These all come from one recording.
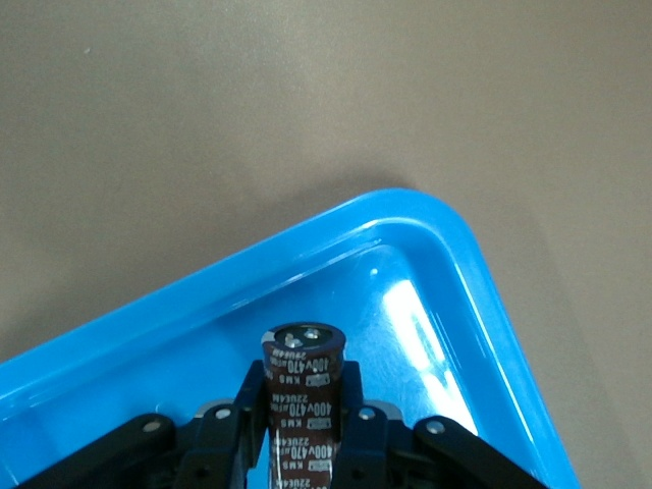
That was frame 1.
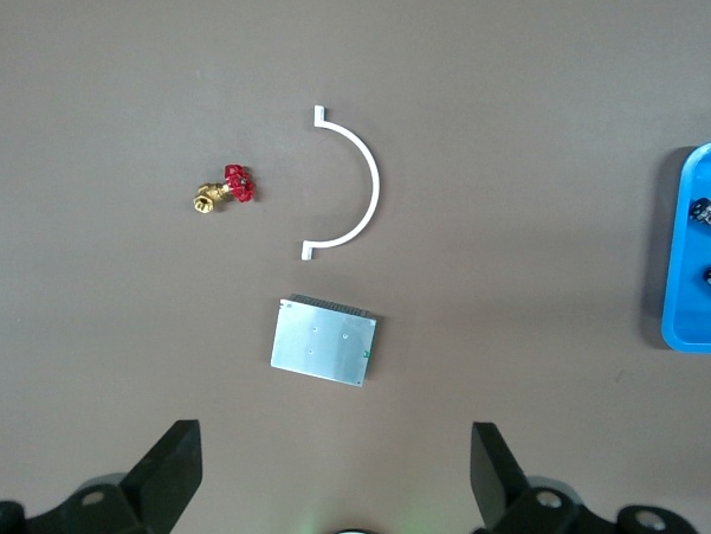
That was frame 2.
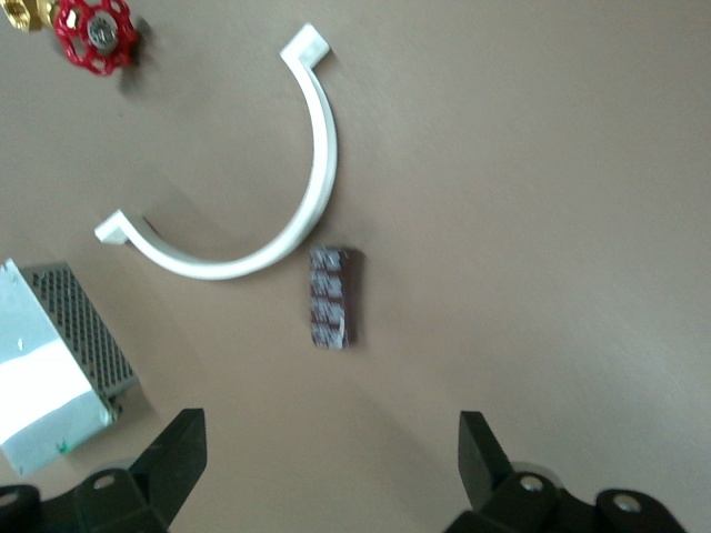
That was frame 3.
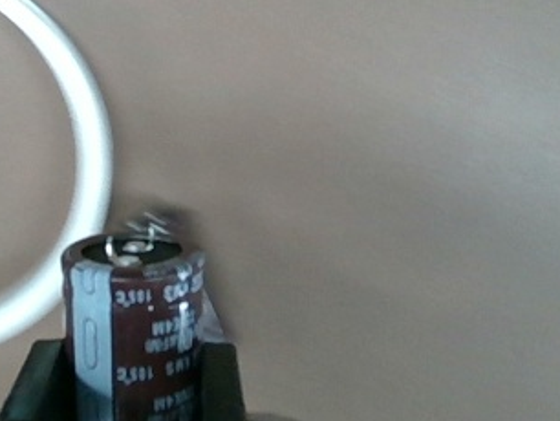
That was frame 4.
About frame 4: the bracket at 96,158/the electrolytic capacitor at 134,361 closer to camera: electrolytic capacitor
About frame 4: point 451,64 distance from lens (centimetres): 31.4
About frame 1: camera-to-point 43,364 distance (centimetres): 15.0
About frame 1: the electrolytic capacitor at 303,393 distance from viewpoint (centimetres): 12.7
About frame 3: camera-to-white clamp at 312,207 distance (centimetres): 26.0
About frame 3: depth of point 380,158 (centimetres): 27.1
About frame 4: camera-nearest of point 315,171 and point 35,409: point 35,409
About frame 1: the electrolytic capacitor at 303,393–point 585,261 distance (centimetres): 15.2
